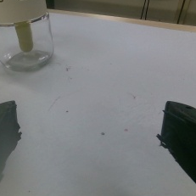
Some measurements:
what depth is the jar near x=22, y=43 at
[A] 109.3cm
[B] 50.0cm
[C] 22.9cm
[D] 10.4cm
C
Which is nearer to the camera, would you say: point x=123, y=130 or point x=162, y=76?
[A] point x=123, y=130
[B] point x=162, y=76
A
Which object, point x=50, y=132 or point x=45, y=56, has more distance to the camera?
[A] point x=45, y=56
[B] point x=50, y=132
A
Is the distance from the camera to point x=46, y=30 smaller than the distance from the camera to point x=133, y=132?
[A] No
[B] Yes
A
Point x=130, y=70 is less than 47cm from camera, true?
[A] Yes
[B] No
A
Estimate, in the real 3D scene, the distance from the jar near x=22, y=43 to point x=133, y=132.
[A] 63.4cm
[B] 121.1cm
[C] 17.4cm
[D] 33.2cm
C
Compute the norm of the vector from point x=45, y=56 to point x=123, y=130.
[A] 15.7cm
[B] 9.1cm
A
